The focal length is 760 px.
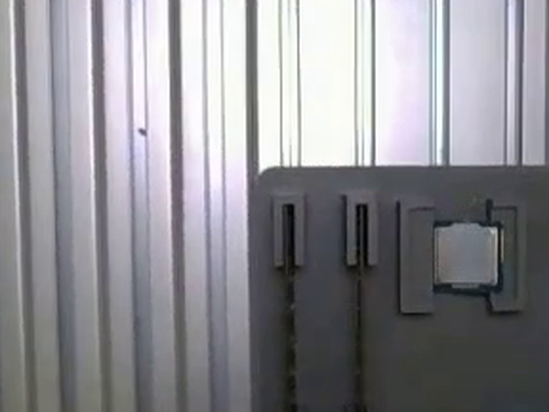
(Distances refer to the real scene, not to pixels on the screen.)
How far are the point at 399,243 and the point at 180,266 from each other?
115 millimetres

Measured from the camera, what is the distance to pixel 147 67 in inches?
15.68

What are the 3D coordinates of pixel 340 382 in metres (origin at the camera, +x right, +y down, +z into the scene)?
(0.034, 0.092, 0.388)

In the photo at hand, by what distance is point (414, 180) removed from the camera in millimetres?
389

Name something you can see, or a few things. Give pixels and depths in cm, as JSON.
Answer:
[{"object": "small square chip", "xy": [462, 258], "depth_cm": 38.2}, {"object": "ram", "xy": [357, 338], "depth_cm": 38.7}, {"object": "slatted table", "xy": [73, 273], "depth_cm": 39.8}]

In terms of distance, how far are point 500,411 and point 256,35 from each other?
9.26 inches

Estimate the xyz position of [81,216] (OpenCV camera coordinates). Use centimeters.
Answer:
(-10.1, 0.6, 39.8)

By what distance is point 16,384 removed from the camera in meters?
0.396

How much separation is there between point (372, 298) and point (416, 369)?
44 mm

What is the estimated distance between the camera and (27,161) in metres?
0.402

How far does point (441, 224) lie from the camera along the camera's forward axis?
386 millimetres

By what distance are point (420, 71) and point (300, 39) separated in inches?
2.55

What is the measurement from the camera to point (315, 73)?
398 mm

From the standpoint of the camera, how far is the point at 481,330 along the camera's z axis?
388 millimetres

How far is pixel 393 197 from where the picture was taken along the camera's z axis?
1.273 feet
